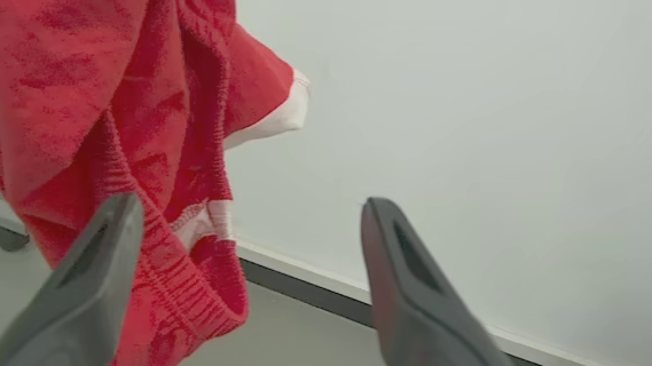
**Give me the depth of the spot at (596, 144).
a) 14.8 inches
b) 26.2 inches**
b

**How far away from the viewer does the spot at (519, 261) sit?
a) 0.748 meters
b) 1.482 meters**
a

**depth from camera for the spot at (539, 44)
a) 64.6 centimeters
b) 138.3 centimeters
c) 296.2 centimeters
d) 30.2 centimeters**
a

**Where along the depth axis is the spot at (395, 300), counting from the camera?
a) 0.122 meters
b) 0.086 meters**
b

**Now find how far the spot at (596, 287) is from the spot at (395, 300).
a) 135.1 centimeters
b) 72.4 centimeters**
b

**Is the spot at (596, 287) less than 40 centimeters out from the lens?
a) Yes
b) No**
b

